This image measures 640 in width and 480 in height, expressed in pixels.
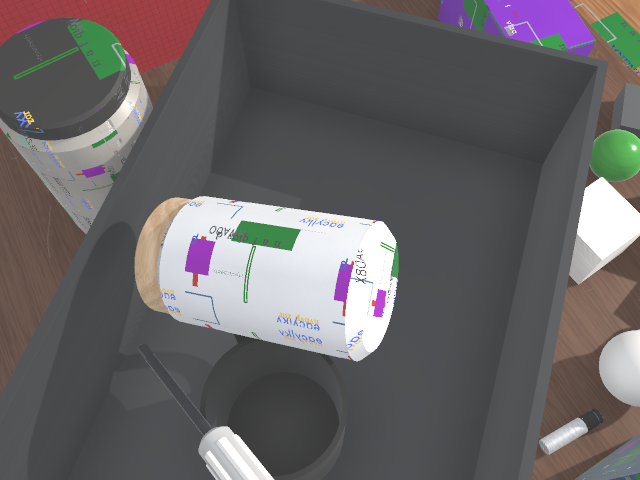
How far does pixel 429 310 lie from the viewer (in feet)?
1.532

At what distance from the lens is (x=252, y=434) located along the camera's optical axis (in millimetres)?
429

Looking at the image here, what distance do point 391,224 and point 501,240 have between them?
83 millimetres

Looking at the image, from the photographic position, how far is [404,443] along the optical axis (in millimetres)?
429

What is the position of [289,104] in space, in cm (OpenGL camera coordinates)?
(-2.5, 11.3, -54.4)

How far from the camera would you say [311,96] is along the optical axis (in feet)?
1.760

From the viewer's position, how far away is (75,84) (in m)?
0.369

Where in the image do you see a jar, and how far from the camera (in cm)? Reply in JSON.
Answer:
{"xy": [72, 108], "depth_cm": 36.2}

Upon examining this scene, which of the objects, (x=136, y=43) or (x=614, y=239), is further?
(x=136, y=43)

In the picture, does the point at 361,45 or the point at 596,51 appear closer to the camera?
the point at 361,45

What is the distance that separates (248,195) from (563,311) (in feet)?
0.818

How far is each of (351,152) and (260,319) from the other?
0.231m

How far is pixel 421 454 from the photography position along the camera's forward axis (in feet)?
1.397

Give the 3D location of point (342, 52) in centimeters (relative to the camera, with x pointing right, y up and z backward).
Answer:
(1.6, 13.7, -47.7)

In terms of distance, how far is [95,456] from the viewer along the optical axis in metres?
0.428

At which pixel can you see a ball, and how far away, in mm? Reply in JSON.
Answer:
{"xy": [616, 155], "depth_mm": 481}

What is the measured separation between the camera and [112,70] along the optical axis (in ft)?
1.224

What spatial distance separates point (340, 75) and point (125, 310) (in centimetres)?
23.5

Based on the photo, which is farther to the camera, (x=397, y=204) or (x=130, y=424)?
(x=397, y=204)
